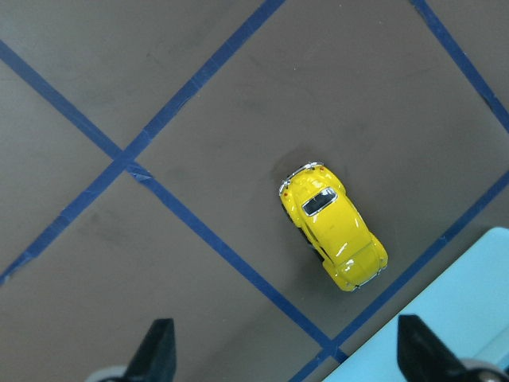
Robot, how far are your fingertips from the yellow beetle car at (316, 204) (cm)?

12.1

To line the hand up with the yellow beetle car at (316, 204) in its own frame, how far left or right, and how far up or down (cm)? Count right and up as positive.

(3.2, 3.6)

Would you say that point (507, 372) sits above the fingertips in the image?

no

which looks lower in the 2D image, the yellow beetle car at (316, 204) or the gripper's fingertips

the gripper's fingertips

